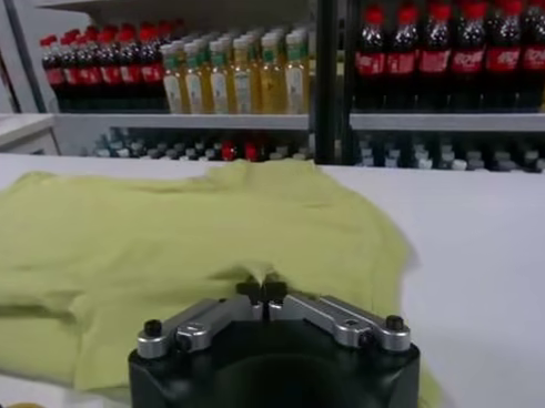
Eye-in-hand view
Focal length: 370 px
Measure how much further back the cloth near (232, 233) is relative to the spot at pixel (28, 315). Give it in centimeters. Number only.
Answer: 8.7
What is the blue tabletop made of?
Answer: The tabletop is white, not blue; its material isn't clear.
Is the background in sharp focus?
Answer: No, it's slightly blurry.
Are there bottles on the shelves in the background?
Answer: Yes, several rows of them.
